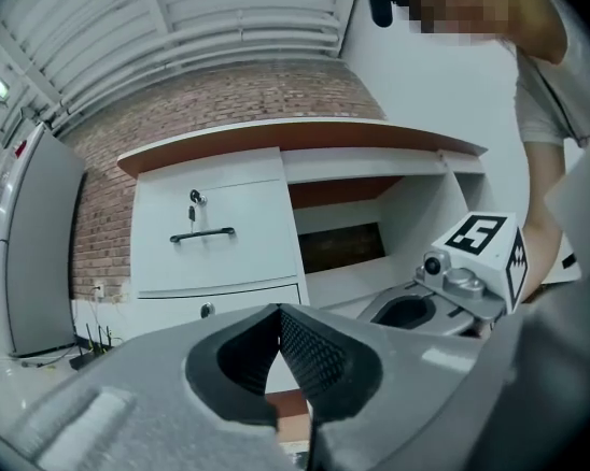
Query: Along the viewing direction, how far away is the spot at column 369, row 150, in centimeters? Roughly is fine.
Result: That's 36 centimeters.
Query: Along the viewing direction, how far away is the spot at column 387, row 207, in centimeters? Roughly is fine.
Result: That's 72 centimeters.
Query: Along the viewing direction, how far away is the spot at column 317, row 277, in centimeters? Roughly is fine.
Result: That's 68 centimeters.
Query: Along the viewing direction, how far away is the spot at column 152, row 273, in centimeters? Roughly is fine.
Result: That's 23 centimeters.
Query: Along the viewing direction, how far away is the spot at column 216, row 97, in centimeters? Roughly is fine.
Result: That's 97 centimeters.
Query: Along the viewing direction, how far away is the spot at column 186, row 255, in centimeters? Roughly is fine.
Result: That's 24 centimeters.
